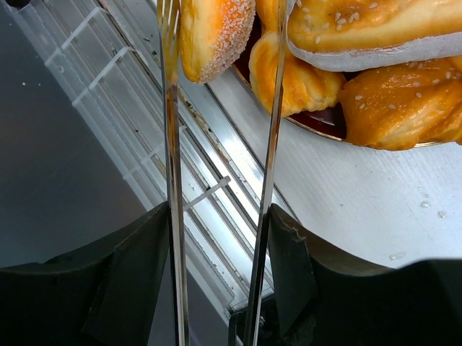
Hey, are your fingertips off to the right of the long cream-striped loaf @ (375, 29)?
no

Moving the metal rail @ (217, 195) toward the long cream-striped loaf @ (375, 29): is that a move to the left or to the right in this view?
right

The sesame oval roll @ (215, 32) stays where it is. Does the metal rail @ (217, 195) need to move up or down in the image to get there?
up

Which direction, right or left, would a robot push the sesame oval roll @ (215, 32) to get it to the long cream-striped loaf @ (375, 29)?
right

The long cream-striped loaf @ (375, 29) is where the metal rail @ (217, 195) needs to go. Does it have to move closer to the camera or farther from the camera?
closer

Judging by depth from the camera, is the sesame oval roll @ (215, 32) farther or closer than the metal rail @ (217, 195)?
closer

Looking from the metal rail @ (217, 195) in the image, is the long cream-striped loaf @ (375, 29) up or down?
up

